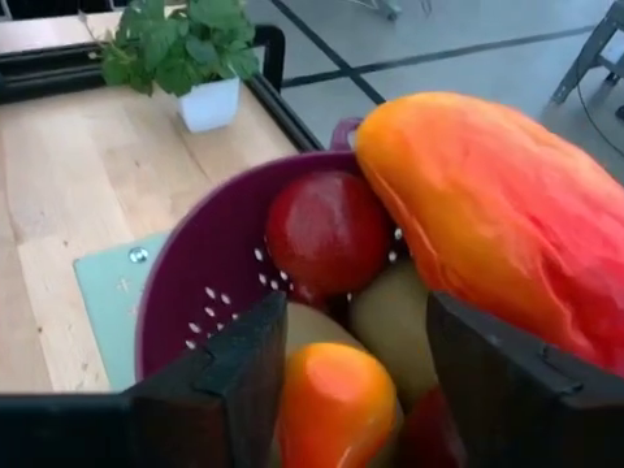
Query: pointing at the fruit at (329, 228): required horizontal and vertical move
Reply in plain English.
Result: 0.6 cm to the left and 0.6 cm up, then it's aligned.
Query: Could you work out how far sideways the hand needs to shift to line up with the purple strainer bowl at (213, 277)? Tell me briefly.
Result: Roughly 4.8 cm to the left.
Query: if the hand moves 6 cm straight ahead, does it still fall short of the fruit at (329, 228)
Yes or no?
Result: No.
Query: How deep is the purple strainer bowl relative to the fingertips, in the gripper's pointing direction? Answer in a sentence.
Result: It's 4.6 cm.
